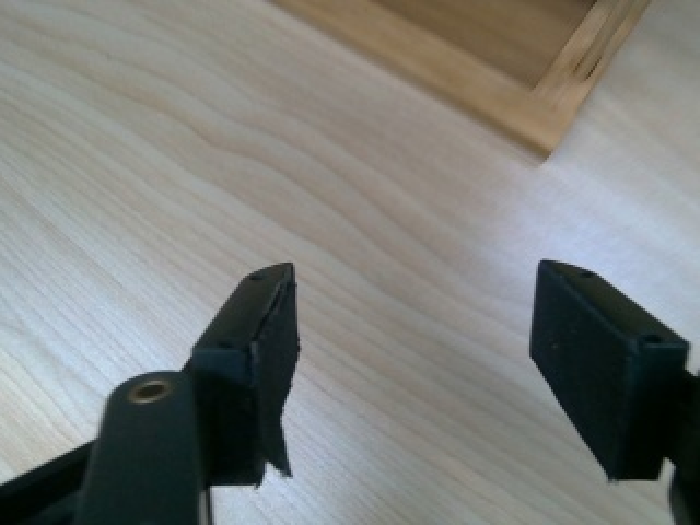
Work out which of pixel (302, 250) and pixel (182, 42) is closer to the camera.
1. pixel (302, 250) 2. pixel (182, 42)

1. pixel (302, 250)

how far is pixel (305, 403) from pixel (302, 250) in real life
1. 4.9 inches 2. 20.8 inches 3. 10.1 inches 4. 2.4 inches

4. 2.4 inches

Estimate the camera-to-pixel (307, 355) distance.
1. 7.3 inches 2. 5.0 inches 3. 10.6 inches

1. 7.3 inches

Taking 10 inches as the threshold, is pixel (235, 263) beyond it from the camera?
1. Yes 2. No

2. No

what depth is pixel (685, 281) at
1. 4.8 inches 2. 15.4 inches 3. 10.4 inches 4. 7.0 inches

4. 7.0 inches

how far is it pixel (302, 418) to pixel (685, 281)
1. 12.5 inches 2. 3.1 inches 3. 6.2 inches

3. 6.2 inches

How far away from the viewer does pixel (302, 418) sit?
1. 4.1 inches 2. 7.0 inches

2. 7.0 inches

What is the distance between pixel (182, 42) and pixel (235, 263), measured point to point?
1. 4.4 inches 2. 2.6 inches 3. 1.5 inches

1. 4.4 inches

